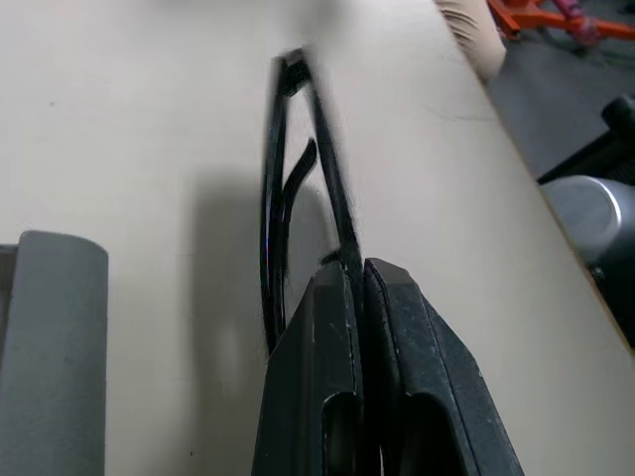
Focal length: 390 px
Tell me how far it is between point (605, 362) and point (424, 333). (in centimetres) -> Somewhere around 10.8 centimeters.
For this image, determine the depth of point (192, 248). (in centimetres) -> Maybe 13.1 centimeters.
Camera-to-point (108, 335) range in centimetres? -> Around 11.3 centimeters.
